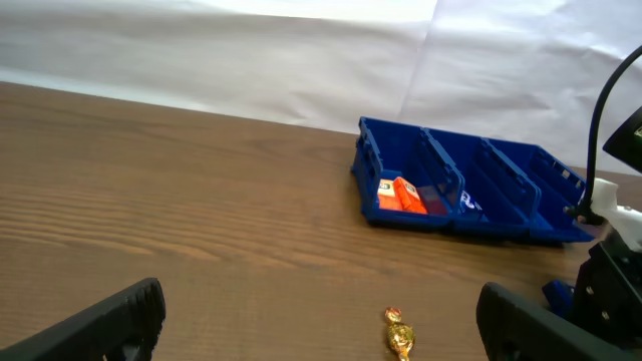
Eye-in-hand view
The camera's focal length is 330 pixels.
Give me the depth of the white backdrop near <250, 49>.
21.2in.
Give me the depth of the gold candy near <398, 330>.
10.6in.
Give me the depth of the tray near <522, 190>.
15.8in.
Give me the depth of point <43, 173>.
14.8in.
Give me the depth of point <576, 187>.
16.8in.
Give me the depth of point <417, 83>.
22.5in.
